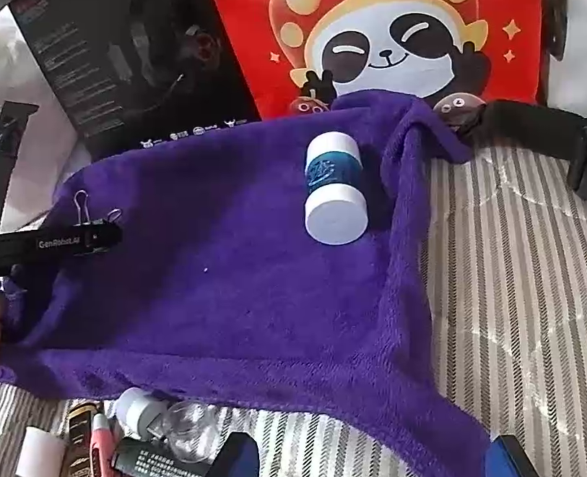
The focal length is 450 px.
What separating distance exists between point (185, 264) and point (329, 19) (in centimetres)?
19.6

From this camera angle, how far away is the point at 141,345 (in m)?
0.262

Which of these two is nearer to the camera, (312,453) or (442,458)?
(442,458)

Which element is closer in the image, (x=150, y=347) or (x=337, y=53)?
(x=150, y=347)

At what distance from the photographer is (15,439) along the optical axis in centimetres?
25.5

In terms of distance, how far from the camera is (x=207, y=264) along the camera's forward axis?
0.959ft

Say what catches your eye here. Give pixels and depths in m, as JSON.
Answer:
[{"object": "blue-and-white cylindrical bottle", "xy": [334, 188], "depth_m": 0.249}, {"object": "white cap", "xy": [134, 407], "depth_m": 0.209}, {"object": "dark tube", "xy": [80, 465], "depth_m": 0.210}]

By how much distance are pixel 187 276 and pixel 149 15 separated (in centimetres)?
22.4

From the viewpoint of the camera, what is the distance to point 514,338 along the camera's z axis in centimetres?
19.1

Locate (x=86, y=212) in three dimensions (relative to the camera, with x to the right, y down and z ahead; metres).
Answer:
(-0.201, -0.033, 0.398)

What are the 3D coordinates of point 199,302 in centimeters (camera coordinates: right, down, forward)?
(-5.9, 3.8, 27.0)

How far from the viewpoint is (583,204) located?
0.778 feet

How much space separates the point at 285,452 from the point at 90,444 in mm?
117

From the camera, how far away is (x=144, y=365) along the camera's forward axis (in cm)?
20.7

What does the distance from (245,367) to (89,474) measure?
0.397ft

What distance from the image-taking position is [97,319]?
0.296 metres

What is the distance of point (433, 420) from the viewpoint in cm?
14.9

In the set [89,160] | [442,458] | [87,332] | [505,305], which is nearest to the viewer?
[442,458]
